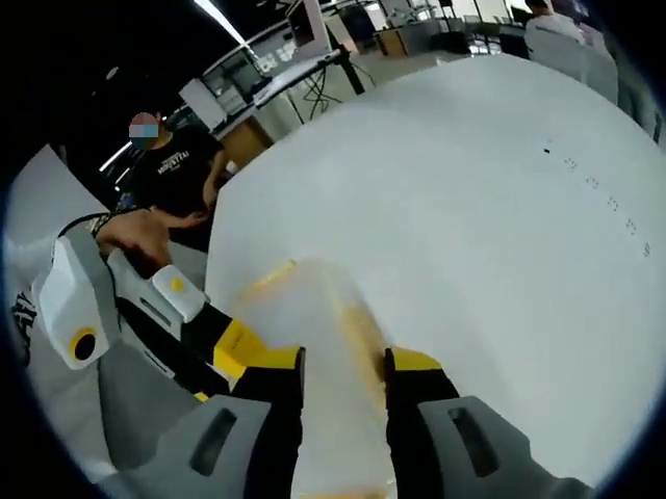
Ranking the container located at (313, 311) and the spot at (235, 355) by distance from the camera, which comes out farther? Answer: The container located at (313, 311)
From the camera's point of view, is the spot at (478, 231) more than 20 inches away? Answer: No
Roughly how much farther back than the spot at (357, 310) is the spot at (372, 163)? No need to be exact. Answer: 4 inches
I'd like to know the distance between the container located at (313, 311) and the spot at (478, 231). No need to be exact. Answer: 7 inches
